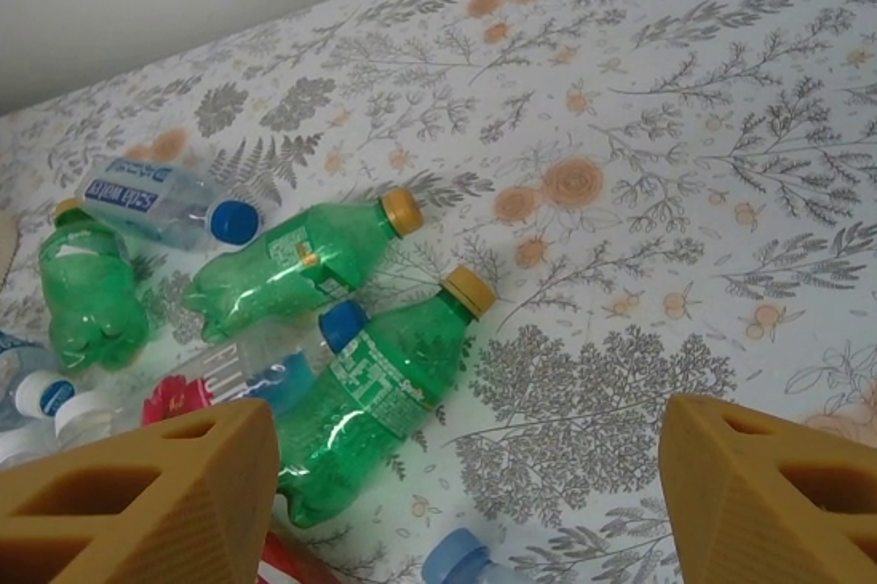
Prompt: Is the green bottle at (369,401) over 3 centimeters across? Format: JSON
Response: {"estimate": true}

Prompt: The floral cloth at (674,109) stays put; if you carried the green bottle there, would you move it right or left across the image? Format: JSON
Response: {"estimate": "right"}

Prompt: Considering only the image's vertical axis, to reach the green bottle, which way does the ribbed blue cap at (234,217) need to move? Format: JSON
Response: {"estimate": "down"}

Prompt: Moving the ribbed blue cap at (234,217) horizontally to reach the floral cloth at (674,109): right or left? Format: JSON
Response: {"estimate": "right"}

